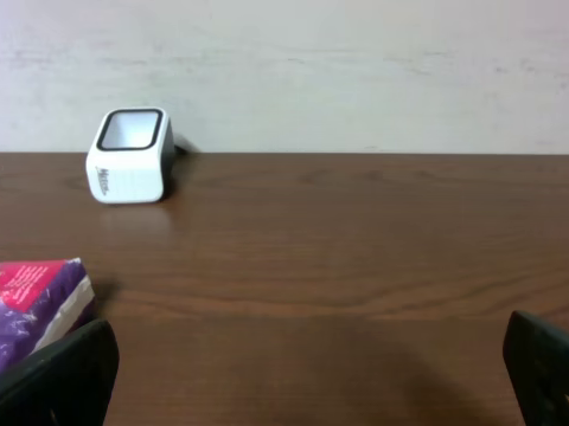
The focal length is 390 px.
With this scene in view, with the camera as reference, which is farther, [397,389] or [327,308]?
[327,308]

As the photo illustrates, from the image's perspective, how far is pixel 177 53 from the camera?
0.546 meters

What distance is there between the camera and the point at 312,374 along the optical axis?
26.8cm

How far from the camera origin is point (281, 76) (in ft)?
1.817

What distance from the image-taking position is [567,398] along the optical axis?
76mm

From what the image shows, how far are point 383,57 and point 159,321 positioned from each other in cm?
44.6

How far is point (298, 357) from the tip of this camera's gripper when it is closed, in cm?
20.0

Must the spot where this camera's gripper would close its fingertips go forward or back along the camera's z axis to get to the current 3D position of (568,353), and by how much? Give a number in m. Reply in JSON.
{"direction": "back", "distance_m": 0.025}

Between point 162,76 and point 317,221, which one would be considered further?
point 162,76

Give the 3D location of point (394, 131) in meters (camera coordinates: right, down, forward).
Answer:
(0.170, -0.126, 0.587)

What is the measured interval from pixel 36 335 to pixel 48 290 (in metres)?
0.032

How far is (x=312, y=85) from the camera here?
558mm

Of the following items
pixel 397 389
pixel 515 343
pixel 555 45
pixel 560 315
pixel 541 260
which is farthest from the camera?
pixel 555 45

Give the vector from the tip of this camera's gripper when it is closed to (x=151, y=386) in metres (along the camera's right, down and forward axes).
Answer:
(-0.095, 0.084, 0.171)

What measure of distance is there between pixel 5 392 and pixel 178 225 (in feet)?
1.240

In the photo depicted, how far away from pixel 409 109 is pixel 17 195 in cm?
55.1

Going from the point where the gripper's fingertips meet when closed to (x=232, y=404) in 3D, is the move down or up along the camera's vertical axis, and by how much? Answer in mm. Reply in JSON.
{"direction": "down", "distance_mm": 91}

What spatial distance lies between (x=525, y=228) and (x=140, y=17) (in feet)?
1.813

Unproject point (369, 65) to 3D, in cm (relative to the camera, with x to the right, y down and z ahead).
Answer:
(12.1, -21.0, 53.9)

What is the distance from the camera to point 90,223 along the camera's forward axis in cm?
44.8

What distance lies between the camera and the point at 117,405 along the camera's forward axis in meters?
0.255

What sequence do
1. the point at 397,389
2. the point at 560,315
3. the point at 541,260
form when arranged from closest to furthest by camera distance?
the point at 397,389 → the point at 560,315 → the point at 541,260

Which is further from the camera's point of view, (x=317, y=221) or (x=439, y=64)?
(x=439, y=64)

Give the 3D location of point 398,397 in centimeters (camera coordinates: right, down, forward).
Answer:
(7.6, 12.2, 25.1)

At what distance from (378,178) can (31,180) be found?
0.480m

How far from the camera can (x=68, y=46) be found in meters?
0.548

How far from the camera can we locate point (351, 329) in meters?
0.300
